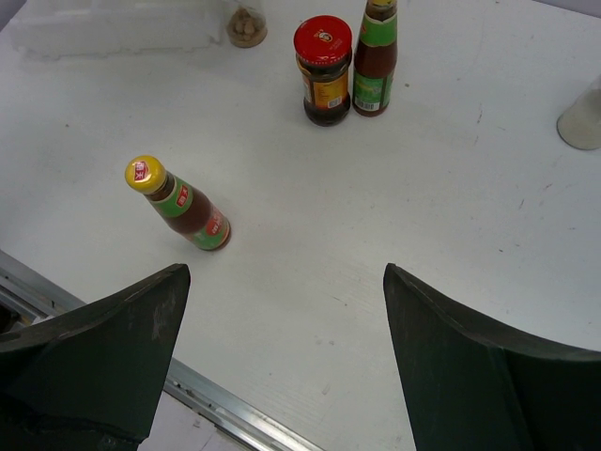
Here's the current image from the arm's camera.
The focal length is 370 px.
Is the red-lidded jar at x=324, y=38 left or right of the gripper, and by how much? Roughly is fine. Just about 3 cm to the right.
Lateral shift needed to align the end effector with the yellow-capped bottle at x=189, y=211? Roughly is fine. Around 11 cm to the left.
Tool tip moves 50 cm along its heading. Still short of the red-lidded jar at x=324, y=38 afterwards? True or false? False.
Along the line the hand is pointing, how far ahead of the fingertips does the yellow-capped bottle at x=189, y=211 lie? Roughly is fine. Around 17 cm to go.
